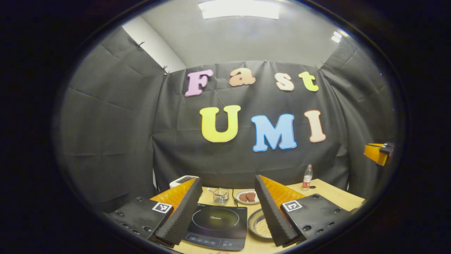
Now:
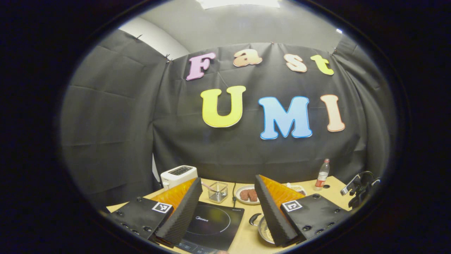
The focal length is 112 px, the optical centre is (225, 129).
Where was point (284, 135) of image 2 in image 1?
[273, 147]
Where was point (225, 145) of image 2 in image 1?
[223, 157]
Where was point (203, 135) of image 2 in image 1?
[202, 148]
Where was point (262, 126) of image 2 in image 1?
[254, 140]
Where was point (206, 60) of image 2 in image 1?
[204, 77]
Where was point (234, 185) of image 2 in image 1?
[232, 190]
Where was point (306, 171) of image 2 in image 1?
[292, 176]
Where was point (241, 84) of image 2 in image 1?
[237, 103]
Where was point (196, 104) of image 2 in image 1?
[195, 121]
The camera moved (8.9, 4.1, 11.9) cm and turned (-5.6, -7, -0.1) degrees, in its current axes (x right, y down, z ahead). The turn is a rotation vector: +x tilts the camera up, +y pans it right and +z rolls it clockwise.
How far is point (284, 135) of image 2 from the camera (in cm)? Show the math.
Match in image 1: (273, 147)
Lens distortion: too large to triangulate
Depth ≈ 67.8 cm
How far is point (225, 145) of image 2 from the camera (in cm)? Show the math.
Match in image 1: (223, 157)
Lens distortion: too large to triangulate
Depth ≈ 77.9 cm
